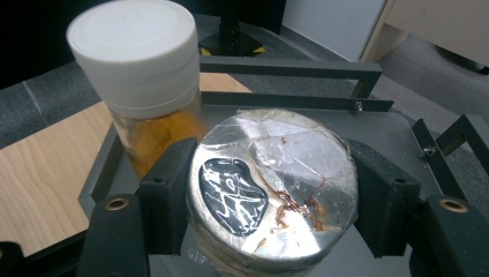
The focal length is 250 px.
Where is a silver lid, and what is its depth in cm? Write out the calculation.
Position in the image: (273, 188)
Opposite edges: (188, 192), (356, 192)
Apparent size = 356 - 188 = 168 px
True size ≈ 5.3 cm
Depth = focal length * true size / apparent size = 250 * 5.3 / 168 = 7.9 cm
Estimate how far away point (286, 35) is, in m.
1.72
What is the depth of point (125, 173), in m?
0.26
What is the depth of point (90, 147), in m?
0.43
